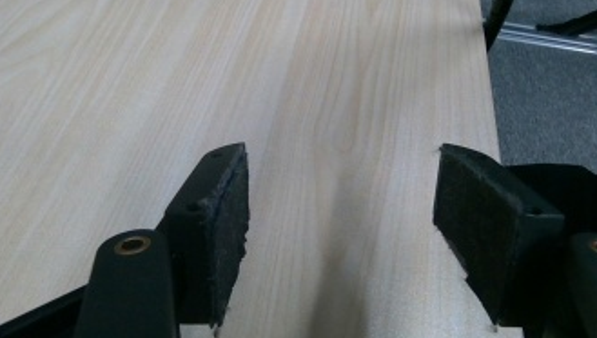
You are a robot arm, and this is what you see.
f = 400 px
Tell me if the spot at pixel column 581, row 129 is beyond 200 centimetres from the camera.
no
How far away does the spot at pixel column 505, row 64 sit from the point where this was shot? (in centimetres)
Looks like 120.5 centimetres.
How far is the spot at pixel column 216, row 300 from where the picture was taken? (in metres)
Depth: 0.077 metres.
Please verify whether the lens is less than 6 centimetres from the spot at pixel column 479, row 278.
no
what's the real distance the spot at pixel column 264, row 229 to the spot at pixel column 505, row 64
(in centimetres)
Around 129.0 centimetres.
